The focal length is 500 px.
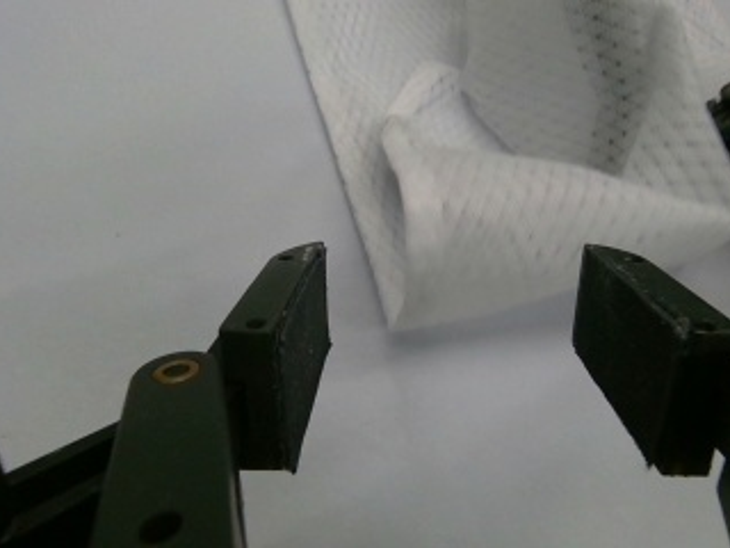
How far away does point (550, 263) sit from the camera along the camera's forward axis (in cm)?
16.9

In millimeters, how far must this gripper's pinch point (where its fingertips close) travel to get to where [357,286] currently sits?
75

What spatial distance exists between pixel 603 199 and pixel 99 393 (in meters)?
0.175

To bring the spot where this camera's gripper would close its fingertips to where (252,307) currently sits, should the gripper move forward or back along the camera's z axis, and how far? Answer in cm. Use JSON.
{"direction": "back", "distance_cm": 3.1}

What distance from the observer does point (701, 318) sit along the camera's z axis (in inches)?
2.70

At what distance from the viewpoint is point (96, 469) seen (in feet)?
0.221

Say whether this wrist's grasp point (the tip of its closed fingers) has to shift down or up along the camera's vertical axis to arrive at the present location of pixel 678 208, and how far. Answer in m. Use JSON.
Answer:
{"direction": "up", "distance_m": 0.026}

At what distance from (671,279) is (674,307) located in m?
0.011

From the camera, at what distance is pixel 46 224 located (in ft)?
0.573

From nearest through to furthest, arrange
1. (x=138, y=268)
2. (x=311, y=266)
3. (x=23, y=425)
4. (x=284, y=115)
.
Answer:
(x=311, y=266), (x=23, y=425), (x=138, y=268), (x=284, y=115)

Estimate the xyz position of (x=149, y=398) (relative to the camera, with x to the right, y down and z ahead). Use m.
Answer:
(-0.028, 0.016, 0.066)

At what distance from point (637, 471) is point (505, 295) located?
3.14 inches

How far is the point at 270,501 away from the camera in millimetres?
149

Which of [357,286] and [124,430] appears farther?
[357,286]

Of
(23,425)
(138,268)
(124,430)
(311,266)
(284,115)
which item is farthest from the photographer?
(284,115)

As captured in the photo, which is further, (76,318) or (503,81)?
(503,81)

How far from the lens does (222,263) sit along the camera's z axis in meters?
0.178

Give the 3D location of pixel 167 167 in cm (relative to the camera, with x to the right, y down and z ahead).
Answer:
(-7.3, -4.0, 19.1)

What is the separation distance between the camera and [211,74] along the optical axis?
213 mm

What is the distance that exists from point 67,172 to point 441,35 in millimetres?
181

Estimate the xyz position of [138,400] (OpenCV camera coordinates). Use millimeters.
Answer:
(-29, 16, 65)

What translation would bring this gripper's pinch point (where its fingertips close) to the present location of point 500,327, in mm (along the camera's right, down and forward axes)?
(33, 18, 75)

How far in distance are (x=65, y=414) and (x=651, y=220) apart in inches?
7.89

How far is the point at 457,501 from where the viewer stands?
0.157 m

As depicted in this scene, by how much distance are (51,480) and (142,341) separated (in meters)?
0.104

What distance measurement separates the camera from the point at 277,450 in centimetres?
7.6

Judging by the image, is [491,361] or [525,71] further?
[525,71]
